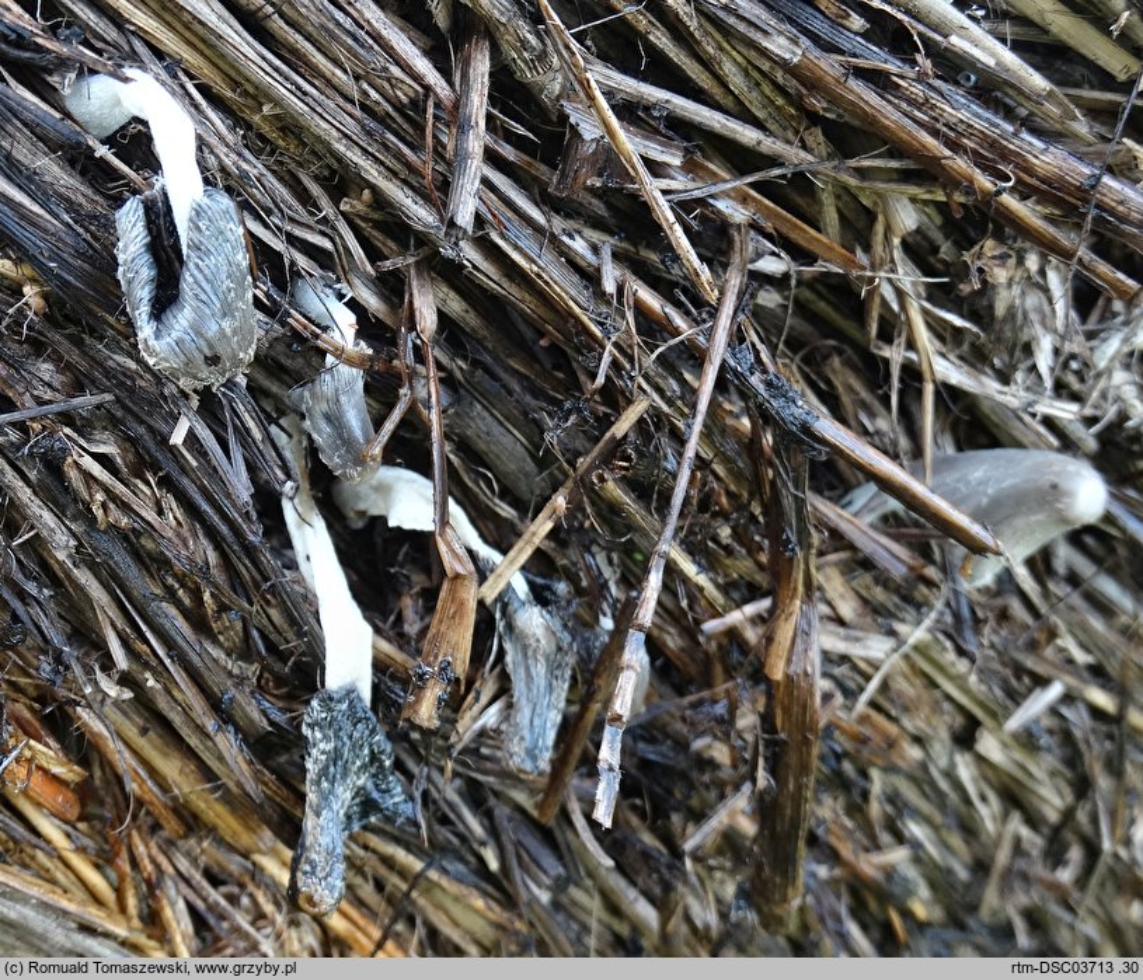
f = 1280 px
Q1. camera to the brown stalk fragment at column 664, row 541 distance pls
[millimeters] A rough figure will do.
A1. 187 mm

Q2. i need the depth for the small mushroom at column 334, row 710
[millimeters] A rough figure will do.
A2. 194 mm

Q3. Give the depth of the surface at column 167, row 811 relative to the camera. [millimeters] A rough figure will do.
A3. 207 mm

